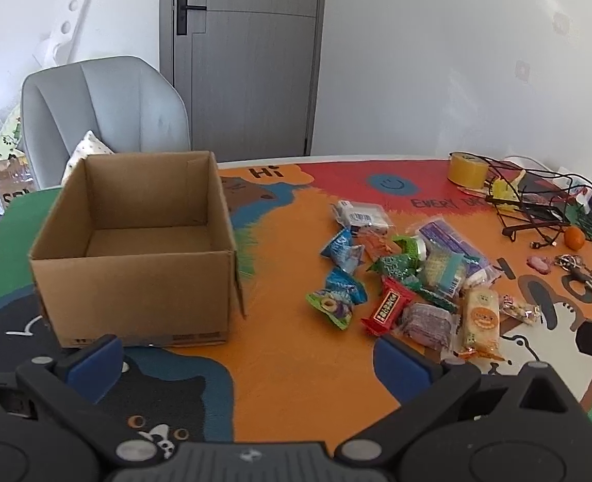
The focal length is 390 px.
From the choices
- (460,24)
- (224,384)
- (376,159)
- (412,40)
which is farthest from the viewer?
(412,40)

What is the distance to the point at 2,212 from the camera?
1.57 meters

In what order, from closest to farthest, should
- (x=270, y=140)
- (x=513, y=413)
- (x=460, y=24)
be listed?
(x=513, y=413) → (x=460, y=24) → (x=270, y=140)

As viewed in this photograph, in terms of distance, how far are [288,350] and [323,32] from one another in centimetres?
203.2

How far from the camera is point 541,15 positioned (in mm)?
765

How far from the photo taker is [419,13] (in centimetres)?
122.5

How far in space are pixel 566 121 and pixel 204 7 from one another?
66.41 inches

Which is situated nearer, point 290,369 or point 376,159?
point 290,369

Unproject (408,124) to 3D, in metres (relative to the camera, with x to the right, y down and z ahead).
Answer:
(0.455, -0.458, 1.434)

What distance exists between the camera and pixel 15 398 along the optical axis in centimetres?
7.1

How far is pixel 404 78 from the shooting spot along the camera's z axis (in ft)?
4.61

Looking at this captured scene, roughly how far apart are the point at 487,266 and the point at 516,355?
11.7 centimetres

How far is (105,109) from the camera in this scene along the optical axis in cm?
88.9

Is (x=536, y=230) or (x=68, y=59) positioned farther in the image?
(x=68, y=59)

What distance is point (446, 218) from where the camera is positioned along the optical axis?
1.907 ft

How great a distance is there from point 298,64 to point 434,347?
200.6cm

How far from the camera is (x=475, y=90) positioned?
3.546 ft

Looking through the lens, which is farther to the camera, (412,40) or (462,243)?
(412,40)

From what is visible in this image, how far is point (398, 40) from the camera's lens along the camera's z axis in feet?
4.51

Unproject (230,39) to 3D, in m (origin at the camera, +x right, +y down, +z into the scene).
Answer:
(-0.316, -1.057, 1.799)

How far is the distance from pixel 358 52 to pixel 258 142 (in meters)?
0.81

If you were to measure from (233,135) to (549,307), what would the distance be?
76.54 inches

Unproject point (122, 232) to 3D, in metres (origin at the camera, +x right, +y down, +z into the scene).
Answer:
(-0.210, -0.011, 0.434)
